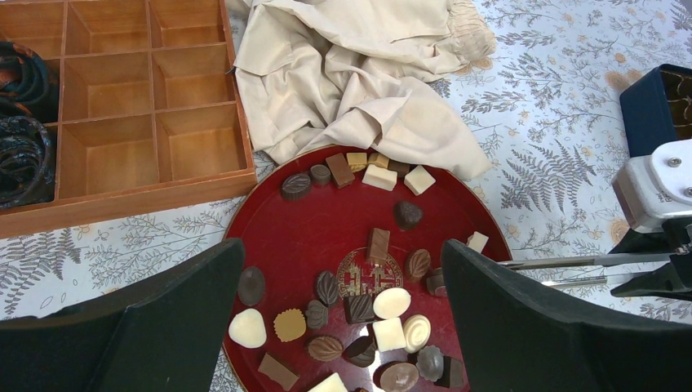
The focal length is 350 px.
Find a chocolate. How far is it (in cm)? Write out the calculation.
Position in the image: (250, 285)
Opposite edges: (246, 305), (256, 267)
Apparent span = √((256 - 246)² + (305 - 267)²) = 39 px
Actual span ≈ 3.5 cm
Distance from the camera = focal length · actual span / apparent span = 350 · 3.5 / 39 = 31.4 cm
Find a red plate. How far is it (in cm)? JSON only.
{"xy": [303, 236], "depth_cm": 36.7}
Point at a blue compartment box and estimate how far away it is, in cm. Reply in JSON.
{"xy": [657, 98], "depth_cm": 45.5}
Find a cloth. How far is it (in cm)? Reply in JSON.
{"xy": [29, 86], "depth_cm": 32.7}
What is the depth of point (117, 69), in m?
0.39
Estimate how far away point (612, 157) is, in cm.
47.7
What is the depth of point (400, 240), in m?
0.38
